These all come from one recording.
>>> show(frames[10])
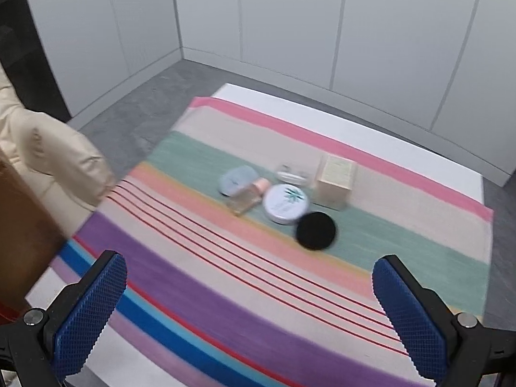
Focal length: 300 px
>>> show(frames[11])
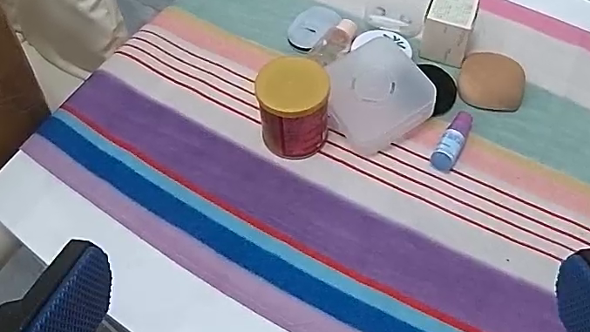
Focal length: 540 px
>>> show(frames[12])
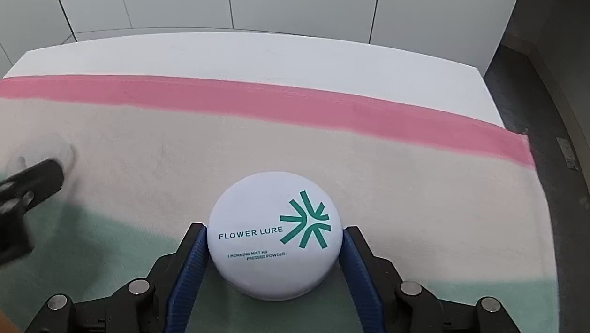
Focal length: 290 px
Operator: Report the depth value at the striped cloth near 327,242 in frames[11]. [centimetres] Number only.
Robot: 37.7
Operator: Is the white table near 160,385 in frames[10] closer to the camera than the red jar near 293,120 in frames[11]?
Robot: Yep.
